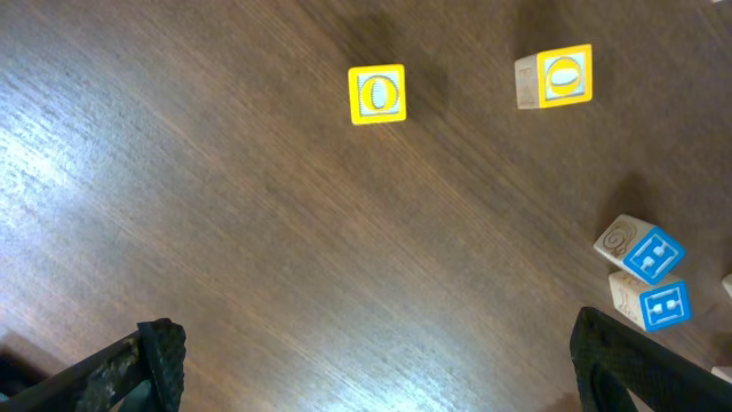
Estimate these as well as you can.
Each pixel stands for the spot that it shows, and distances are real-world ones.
1. Give an estimate of the distance between the spot at (512, 266) and the spot at (70, 251). Roughly is fine. Tell me briefly.
Around 31 cm.
2. Could you estimate how far the spot at (512, 266) is from the camera? Roughly is fine. Tell me briefly.
Roughly 27 cm from the viewpoint.
3. From where the camera stands, is the spot at (454, 393) or the spot at (287, 28) closer? Tell me briefly.
The spot at (287, 28) is nearer the lens.
4. How far from the camera would you say the spot at (546, 329) is? Roughly is fine. Tell me briefly.
About 28 cm.
5. Could you estimate how far the spot at (315, 318) is from the camera? Roughly is fine. Tell me briefly.
Looks like 27 cm.
6. How far does the spot at (475, 271) lie from the point of view of this shot? Roughly is fine. Tell me briefly.
About 27 cm.
7. What's the length of the vector from the spot at (287, 28) to the spot at (454, 393)? Roughly is fine. Tell me briefly.
29 cm
8. Estimate the camera's range to the spot at (70, 251). Roughly is fine. Tell me briefly.
Approximately 26 cm.
